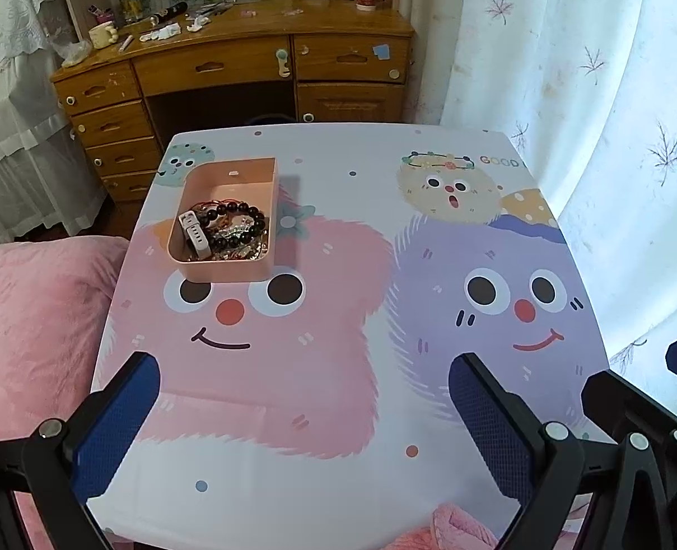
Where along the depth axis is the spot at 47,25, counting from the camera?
639 millimetres from the camera.
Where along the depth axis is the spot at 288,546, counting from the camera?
255 millimetres from the camera.
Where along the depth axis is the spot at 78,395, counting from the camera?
463 millimetres from the camera.
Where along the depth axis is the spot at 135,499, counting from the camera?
260 millimetres from the camera.
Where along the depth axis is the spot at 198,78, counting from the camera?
849 millimetres from the camera.
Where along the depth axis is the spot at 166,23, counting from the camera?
848 millimetres from the camera.
